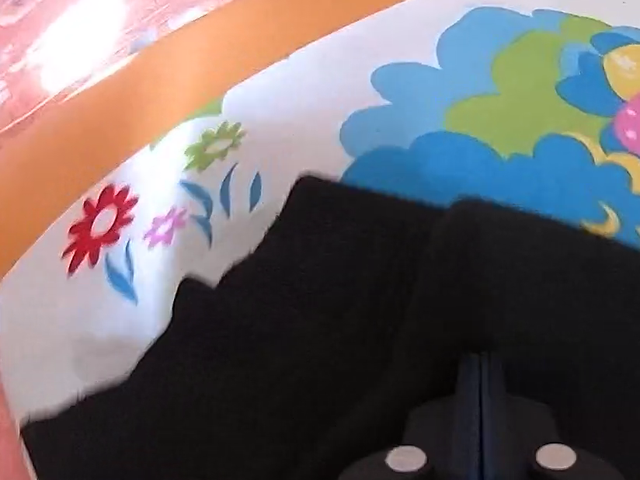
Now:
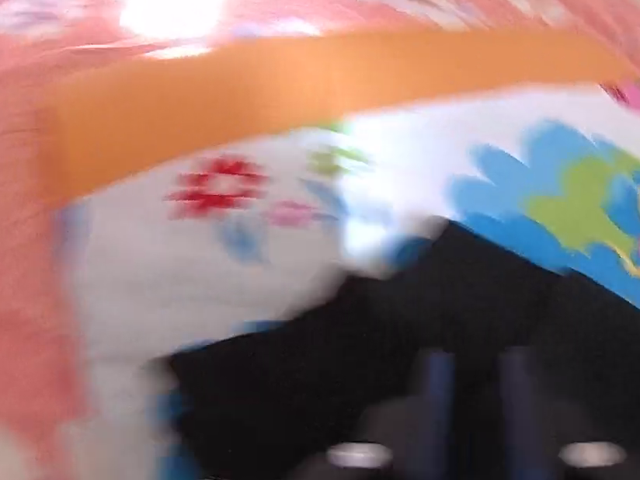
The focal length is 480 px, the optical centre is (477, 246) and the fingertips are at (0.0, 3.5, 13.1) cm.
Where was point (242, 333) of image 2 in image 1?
[101, 385]
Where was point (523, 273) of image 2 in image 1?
[395, 220]
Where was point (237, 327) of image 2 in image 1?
[106, 377]
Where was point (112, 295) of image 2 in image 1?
[28, 372]
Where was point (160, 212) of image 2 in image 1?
[59, 271]
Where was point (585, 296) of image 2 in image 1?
[481, 231]
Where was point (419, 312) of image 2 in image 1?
[266, 308]
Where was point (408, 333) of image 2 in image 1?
[258, 336]
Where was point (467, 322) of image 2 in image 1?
[327, 304]
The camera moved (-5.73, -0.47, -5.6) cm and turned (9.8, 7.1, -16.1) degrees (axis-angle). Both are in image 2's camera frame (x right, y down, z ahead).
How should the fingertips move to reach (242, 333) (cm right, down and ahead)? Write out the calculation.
Same point in image 1: (101, 385)
Lens distortion: too large to triangulate
Estimated depth ≈ 15.6 cm
Right of the camera ≈ -8.5 cm
Down from the camera ≈ 3.1 cm
From the fingertips = (right, down, depth) − fingertips = (-8.5, 3.1, 15.6) − (0.0, 3.5, 13.1) = (-8.5, -0.4, 2.5) cm
Between the fingers? no
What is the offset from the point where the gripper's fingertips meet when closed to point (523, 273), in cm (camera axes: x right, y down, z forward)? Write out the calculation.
Same point in image 1: (395, 220)
Lens distortion: small
Without the rotation = (395, 220) rotated by (-9.8, -7.1, 16.1) degrees = (332, 271)
Shift in x = 332 − 523 = -191 px
Pixels from centre = 332 − 477 = -145 px
Depth = (focal length × move right − pixels from centre × move ahead) ÷ shift = (480 × (-5.73) − (-145) × (-5.6)) ÷ (-191) = (-2750.4 − 812) ÷ (-191) = -3562.4 ÷ (-191) = 18.7 cm
Right of the camera = (x − centre x) × depth ÷ focal length = (523 − 477) × 18.7 ÷ 480 = 1.8 cm
Down from the camera = (y − centre y) × depth ÷ focal length = (273 − 246) × 18.7 ÷ 480 = 1.1 cm
From the fingertips = (right, down, depth) − fingertips = (1.8, 1.1, 18.7) − (0.0, 3.5, 13.1) = (1.8, -2.4, 5.6) cm
Between the fingers? no
